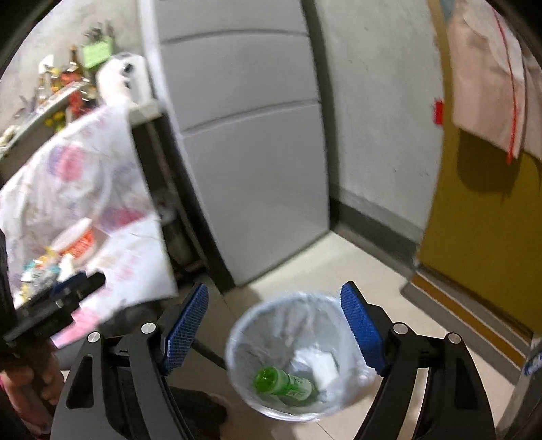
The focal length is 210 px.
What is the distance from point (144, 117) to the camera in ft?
1.632

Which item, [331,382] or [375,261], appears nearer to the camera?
[331,382]

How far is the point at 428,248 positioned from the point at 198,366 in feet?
2.881

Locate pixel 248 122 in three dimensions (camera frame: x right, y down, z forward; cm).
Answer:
(-6.5, -27.9, 55.3)

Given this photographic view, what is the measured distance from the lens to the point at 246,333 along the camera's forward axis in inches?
14.97

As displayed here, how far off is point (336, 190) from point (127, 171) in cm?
84.3

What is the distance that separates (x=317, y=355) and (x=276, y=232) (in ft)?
1.522

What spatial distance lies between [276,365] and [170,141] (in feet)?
2.403

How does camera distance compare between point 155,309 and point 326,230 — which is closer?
point 155,309

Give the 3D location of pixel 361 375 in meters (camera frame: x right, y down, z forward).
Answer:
(0.156, 0.264, 0.261)

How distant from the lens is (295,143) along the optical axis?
672mm

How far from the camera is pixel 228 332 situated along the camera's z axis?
2.121ft

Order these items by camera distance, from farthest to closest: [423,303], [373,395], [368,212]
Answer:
[368,212] → [423,303] → [373,395]

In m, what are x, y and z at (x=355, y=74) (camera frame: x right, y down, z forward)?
(0.292, -0.517, 0.562)

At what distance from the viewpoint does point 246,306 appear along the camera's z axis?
0.725m

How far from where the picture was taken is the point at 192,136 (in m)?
0.487

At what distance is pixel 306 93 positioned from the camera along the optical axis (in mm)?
614

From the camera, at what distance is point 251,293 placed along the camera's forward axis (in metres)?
0.775

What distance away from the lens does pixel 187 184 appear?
0.626 meters

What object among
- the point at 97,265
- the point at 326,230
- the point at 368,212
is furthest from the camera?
the point at 326,230

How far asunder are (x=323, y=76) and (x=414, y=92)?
38.1cm

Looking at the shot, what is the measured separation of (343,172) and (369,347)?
874 mm

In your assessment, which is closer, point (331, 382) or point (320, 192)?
point (331, 382)
